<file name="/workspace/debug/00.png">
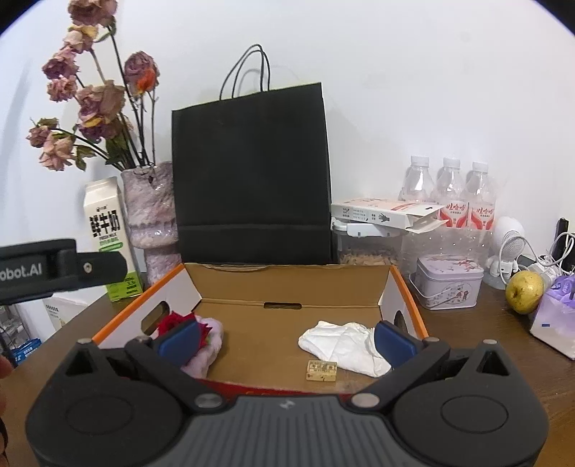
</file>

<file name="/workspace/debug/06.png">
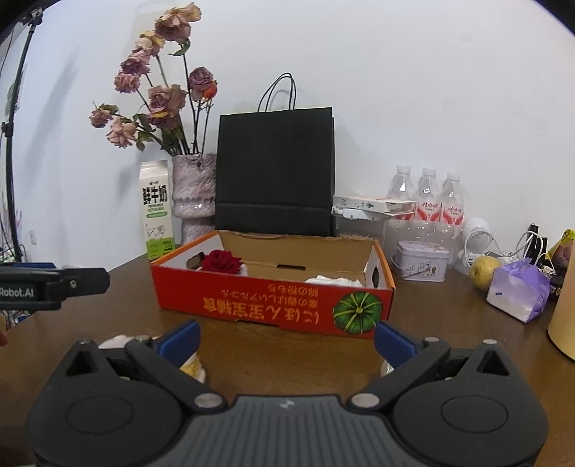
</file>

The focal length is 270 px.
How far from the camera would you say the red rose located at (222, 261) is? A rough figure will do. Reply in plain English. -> The z-distance from the camera to the red rose located at (222, 261) is 368 mm.
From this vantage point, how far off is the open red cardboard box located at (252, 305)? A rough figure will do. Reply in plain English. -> The camera depth at the open red cardboard box located at (252, 305) is 324 mm.
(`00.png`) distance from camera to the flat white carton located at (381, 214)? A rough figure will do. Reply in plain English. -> The photo places the flat white carton located at (381, 214) at a depth of 336 mm.
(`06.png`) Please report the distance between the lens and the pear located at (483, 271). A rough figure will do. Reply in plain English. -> In camera coordinates, the pear located at (483, 271) has a depth of 403 mm.
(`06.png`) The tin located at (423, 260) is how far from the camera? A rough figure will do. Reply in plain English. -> Relative to the camera, the tin located at (423, 260) sits at a depth of 469 mm.
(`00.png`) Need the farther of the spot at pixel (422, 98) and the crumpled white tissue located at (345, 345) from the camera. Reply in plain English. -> Of the spot at pixel (422, 98) and the crumpled white tissue located at (345, 345), the one with the larger depth is the spot at pixel (422, 98).
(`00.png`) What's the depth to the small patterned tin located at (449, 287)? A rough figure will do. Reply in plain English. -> From where the picture was taken, the small patterned tin located at (449, 287) is about 342 mm away.
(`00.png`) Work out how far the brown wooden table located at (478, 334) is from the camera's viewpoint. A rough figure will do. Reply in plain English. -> The brown wooden table located at (478, 334) lies at roughly 288 mm from the camera.
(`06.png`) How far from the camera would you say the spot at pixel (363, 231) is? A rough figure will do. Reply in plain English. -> The z-distance from the camera to the spot at pixel (363, 231) is 517 mm.
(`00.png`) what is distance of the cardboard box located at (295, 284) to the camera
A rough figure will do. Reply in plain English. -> The camera is separated from the cardboard box located at (295, 284) by 388 mm.
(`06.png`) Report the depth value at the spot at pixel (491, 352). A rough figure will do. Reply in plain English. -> From the lens, the spot at pixel (491, 352) is about 69 mm away.
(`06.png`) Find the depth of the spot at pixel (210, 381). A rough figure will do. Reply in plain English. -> The spot at pixel (210, 381) lies at roughly 237 mm from the camera.
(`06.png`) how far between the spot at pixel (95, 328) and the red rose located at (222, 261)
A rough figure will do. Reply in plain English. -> In the real scene, the spot at pixel (95, 328) and the red rose located at (222, 261) are separated by 214 mm, point to point.
